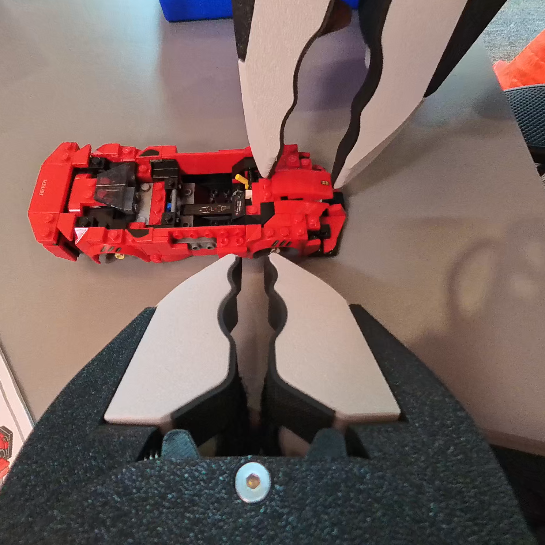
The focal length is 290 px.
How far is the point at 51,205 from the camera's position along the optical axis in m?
0.146

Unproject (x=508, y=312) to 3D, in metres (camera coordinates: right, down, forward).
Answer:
(0.128, 0.022, 0.171)

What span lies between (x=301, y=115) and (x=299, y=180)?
0.285 ft

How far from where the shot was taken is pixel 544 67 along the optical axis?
3.580 ft

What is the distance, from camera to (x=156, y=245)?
150 millimetres

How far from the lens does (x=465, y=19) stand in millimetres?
113

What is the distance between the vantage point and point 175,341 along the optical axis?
81 millimetres

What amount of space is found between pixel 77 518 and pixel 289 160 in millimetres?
170

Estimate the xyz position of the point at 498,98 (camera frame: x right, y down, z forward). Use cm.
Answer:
(16.8, -13.0, 23.7)

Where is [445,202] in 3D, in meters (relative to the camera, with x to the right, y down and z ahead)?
(0.109, -0.044, 0.198)

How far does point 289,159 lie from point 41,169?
138 mm

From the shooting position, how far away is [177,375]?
0.233 ft

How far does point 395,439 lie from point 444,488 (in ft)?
0.033

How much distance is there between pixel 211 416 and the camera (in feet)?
0.226

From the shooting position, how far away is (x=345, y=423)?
0.063 meters

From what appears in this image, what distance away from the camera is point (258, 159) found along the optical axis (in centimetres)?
15.4

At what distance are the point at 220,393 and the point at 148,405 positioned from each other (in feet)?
0.053

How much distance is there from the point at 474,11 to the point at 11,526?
18.7 cm
